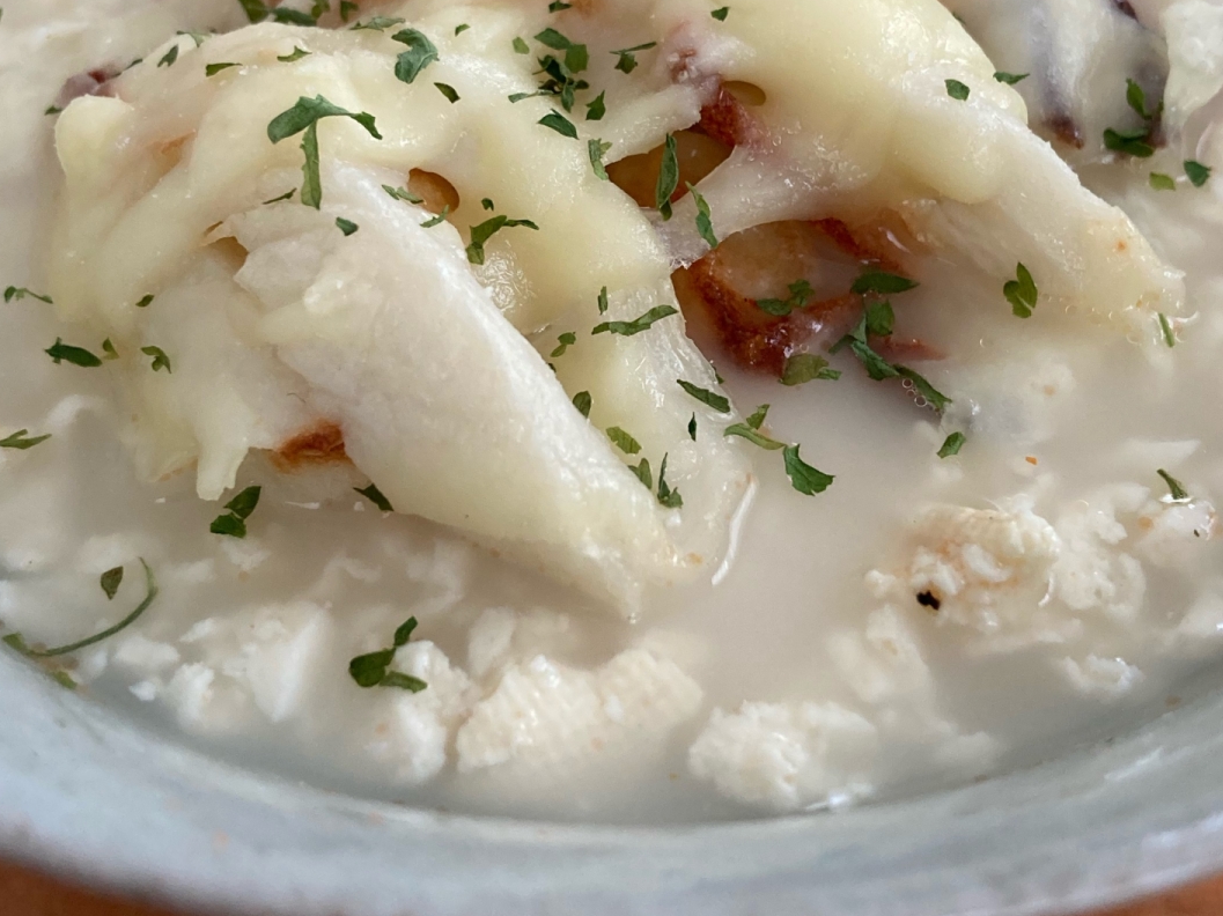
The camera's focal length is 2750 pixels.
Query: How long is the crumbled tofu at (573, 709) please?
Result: 1 inch
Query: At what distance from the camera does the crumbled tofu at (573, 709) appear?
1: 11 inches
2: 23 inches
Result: 1
